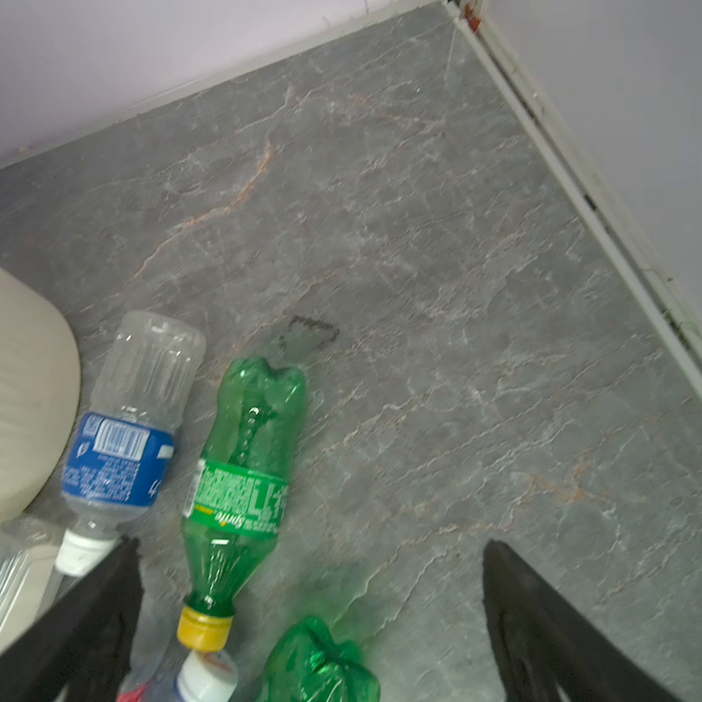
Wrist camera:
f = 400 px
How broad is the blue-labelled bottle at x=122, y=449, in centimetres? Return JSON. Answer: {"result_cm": 6.1}
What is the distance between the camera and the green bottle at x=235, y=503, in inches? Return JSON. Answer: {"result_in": 9.0}
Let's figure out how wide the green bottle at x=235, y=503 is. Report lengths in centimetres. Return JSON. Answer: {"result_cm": 5.6}
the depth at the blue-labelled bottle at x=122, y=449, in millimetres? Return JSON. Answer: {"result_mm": 249}
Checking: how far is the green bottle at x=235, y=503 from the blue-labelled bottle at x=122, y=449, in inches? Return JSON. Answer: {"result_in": 3.2}
